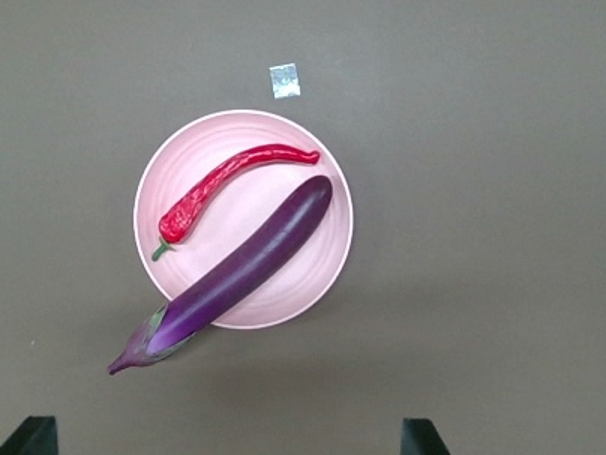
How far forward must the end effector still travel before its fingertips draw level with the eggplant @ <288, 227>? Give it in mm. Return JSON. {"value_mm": 331}
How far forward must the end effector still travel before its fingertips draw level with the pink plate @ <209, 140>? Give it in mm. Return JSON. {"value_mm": 376}
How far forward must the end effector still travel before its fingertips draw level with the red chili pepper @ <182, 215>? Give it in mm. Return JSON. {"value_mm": 360}
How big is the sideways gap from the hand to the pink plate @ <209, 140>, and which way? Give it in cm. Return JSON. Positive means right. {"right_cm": -4}
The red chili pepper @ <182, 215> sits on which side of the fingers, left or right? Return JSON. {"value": "left"}
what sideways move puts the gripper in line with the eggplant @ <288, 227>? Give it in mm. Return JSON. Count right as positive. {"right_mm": 27}
